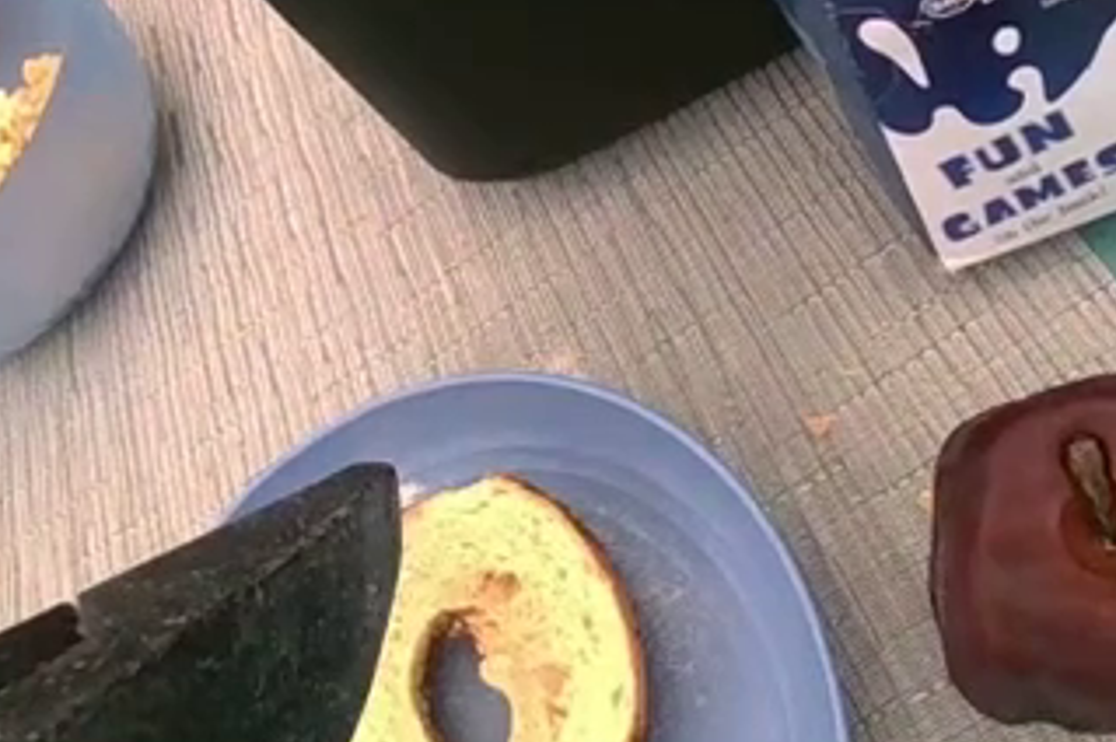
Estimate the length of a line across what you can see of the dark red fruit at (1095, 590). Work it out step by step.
Real span ~ 5.6 cm
Edges: (1085, 378), (1103, 734)
Apparent span = sqrt((1103 - 1085)**2 + (734 - 378)**2) = 356 px
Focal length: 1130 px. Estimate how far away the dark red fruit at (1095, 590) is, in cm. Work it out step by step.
Depth = focal length * real span / apparent span = 1130 * 5.6 / 356 = 17.8 cm
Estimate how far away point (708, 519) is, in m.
0.26
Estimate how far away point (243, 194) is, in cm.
40.1
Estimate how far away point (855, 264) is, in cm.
28.9
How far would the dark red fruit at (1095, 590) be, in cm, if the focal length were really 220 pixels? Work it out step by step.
Depth = focal length * real span / apparent span = 220 * 5.6 / 356 = 3.5 cm
